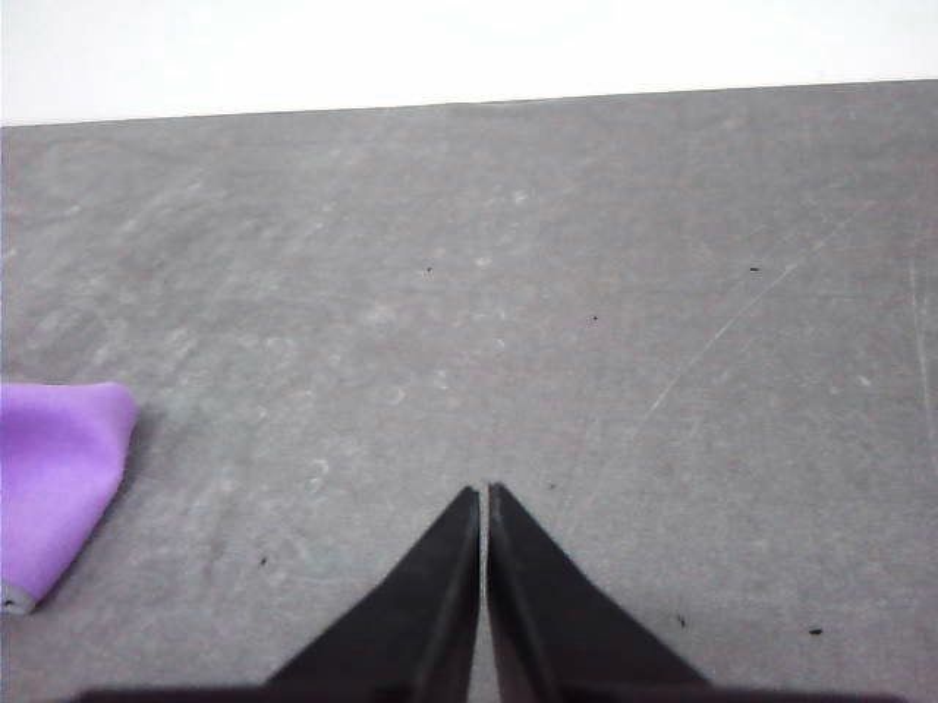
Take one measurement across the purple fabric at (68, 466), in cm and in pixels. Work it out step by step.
Real span ≈ 9.3 cm
Edge pixels: (68, 387), (68, 564)
Apparent span = 564 - 387 = 177 px
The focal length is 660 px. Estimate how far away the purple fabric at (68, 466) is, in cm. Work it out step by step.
Depth = focal length · real span / apparent span = 660 · 9.3 / 177 = 34.7 cm
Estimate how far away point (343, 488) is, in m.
0.351
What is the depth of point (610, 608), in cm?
8.1
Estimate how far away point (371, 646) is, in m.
0.073
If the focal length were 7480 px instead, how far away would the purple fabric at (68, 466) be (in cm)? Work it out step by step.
Depth = focal length · real span / apparent span = 7480 · 9.3 / 177 = 393.0 cm
